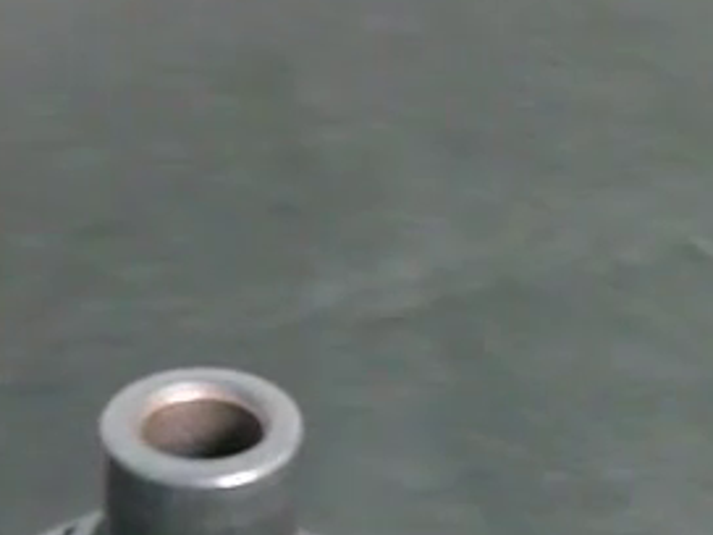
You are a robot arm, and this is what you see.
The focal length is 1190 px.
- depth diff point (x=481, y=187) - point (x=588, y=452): 1.7 inches.
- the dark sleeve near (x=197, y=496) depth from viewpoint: 4.4 inches.
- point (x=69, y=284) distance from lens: 11.3 inches.
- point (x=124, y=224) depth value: 11.7 inches.
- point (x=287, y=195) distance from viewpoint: 12.0 inches.
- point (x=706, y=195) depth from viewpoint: 12.3 inches.
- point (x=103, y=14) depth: 13.4 inches.
